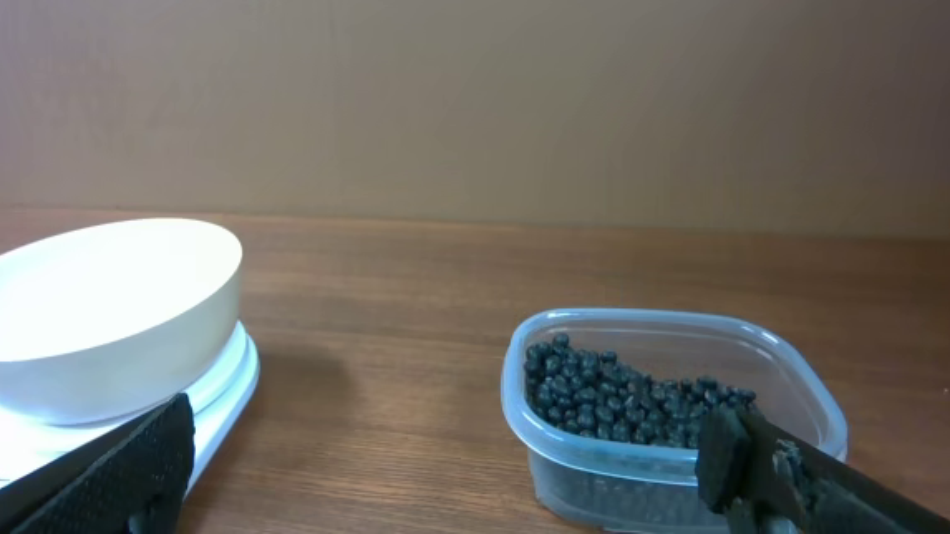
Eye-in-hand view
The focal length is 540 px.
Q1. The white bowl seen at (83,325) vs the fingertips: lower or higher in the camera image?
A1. Higher

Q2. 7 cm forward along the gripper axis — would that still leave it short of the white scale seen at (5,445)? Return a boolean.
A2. True

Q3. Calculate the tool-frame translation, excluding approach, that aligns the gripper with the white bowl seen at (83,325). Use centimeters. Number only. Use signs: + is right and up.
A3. [-25.9, -14.0]

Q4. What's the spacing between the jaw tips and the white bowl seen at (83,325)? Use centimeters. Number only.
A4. 37.7

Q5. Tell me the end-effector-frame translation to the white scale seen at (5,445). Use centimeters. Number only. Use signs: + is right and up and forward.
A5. [-26.0, -16.7, 15.5]

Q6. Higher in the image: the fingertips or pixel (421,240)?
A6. Pixel (421,240)

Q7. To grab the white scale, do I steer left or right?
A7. left

